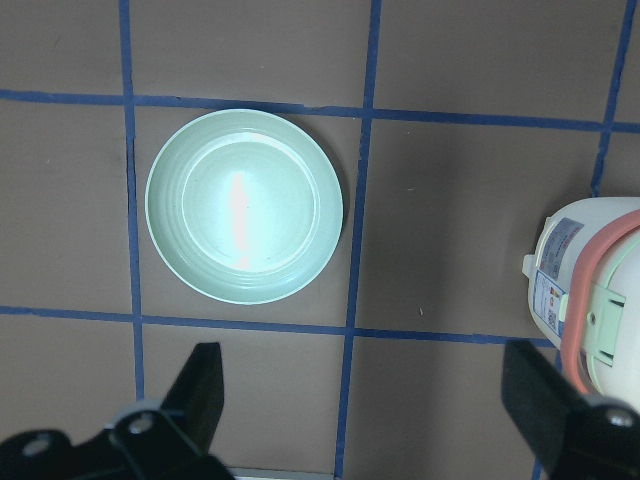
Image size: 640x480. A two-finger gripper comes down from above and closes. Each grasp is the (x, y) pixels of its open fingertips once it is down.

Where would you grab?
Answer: [[189, 112], [213, 152]]

